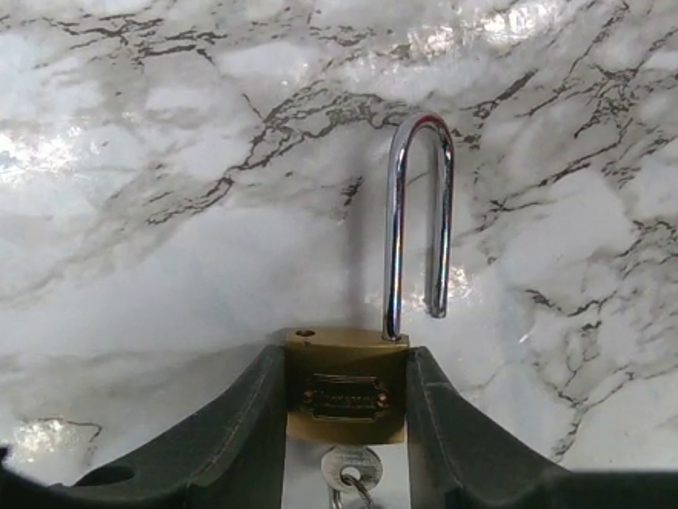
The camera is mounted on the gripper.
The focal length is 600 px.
How far does the surface at 28,65 lie from the point of view of this shot, in centimeters?
roughly 13.0cm

The surface at 9,366 and the surface at 342,454: which of them is farther from the lens?
the surface at 9,366

depth of the surface at 466,171
Use centimeters.
roughly 15.8cm

Estimate the camera's range to the surface at 372,229. Use centimeters.
roughly 15.4cm

Please estimate how far the surface at 159,191 lies from the surface at 342,454. Use centimeters.
roughly 8.3cm

Calculate the distance from the surface at 257,129 to the surface at 28,65. Use centimeters.
roughly 4.9cm

Tell me the distance between the surface at 9,366 and the surface at 372,229. Use centimeters.
roughly 9.0cm

